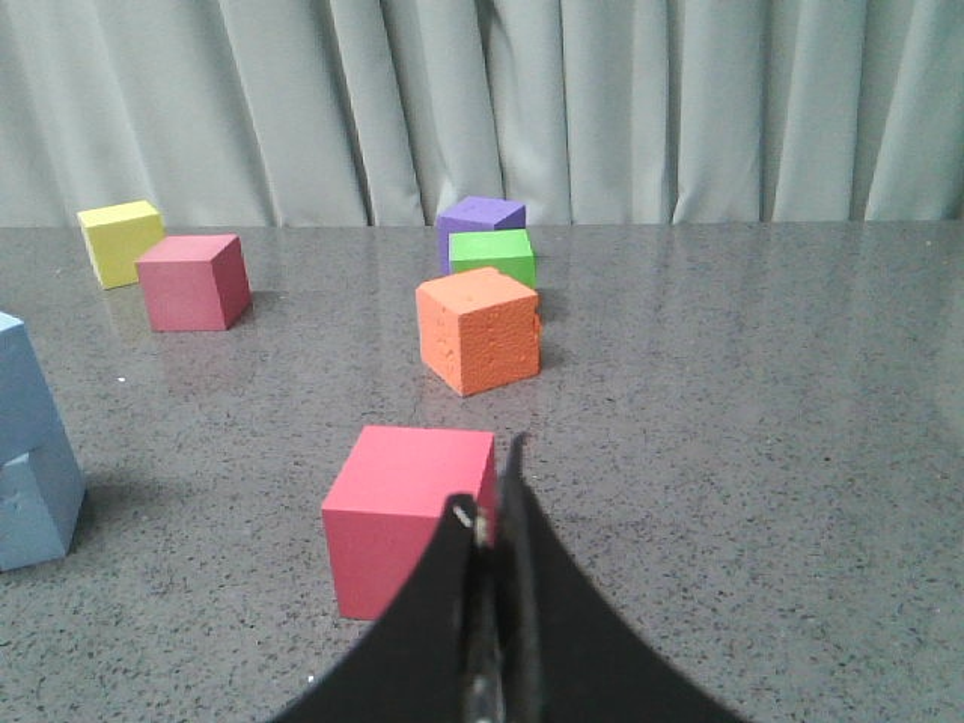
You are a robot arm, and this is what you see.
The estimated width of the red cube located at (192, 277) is 81 millimetres.
